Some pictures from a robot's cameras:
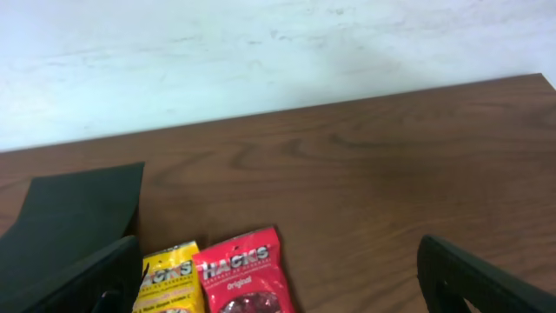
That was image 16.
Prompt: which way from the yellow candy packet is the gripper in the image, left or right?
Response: right

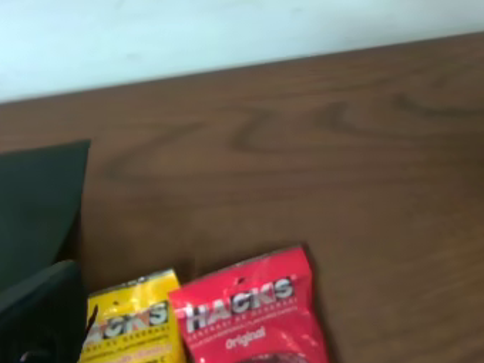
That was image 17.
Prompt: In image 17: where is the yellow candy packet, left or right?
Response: left

